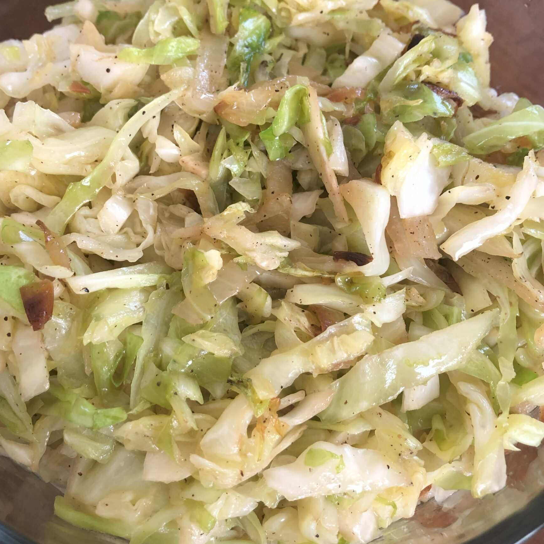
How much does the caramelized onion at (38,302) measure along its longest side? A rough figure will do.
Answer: 2 centimetres
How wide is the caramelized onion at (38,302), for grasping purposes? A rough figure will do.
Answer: 1 centimetre
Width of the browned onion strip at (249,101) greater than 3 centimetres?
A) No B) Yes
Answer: A
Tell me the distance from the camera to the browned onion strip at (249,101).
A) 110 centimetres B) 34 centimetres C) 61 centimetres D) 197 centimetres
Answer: B
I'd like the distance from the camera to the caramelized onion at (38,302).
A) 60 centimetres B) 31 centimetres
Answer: B
